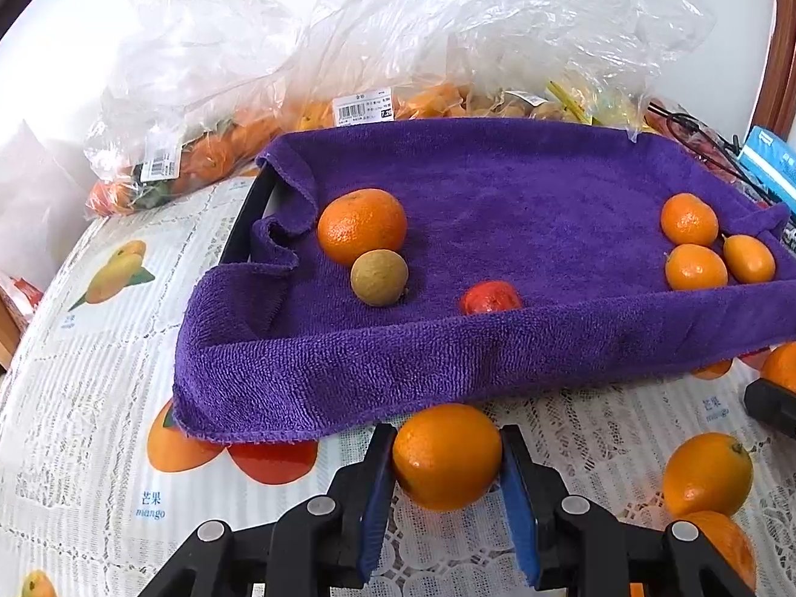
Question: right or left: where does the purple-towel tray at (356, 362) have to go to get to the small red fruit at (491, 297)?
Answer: Right.

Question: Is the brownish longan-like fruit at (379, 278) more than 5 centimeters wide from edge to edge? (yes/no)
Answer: No.

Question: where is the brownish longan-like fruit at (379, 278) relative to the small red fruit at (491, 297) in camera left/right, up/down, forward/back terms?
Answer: Left by 4.4 centimeters, up by 0.9 centimeters and forward by 1.1 centimeters.

